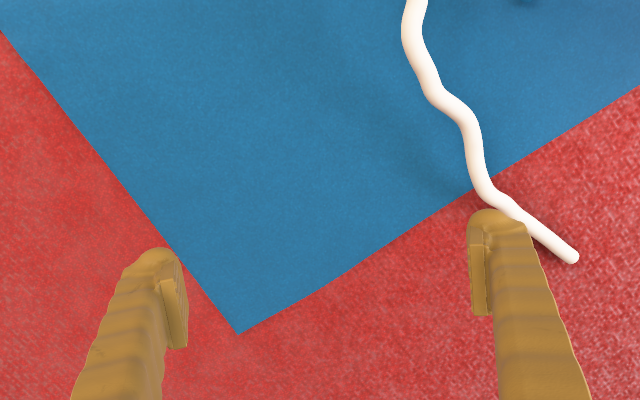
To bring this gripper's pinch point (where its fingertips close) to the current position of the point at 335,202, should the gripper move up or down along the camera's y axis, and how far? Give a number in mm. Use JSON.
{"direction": "up", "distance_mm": 31}

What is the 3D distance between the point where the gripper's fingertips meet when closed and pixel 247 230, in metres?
0.234

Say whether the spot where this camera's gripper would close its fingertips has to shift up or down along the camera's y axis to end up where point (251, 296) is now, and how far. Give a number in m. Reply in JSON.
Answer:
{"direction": "down", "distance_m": 0.066}

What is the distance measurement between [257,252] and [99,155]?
17.6 centimetres

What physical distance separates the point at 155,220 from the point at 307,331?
0.194 m

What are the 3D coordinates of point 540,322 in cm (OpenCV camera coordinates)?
(6.0, 3.3, 12.3)

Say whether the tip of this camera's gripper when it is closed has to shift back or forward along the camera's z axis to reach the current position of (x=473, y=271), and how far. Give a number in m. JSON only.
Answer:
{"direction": "back", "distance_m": 0.043}

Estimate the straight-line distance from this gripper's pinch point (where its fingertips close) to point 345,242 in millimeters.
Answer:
232

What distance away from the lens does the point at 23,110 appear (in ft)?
1.366

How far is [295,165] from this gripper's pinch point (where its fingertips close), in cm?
22.4

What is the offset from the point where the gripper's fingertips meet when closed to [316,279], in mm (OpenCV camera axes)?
(-6, 49, 237)

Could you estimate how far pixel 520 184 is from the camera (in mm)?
465

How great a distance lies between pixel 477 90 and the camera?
44.1 cm

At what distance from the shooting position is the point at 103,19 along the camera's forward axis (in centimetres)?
40.4

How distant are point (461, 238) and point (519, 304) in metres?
0.349

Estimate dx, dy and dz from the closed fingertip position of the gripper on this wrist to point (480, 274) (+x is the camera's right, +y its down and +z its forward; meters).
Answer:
(0.064, -0.003, -0.043)

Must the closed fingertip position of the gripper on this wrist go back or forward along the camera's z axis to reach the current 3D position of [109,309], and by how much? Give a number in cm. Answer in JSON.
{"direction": "back", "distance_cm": 5.8}

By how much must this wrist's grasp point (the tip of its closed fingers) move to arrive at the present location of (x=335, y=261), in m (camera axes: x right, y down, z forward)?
(0.014, 0.030, 0.233)

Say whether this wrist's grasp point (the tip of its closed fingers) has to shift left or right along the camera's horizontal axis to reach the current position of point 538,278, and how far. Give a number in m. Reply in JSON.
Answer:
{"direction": "right", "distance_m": 0.071}

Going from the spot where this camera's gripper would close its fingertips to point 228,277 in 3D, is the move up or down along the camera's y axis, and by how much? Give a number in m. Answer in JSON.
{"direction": "down", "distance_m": 0.046}
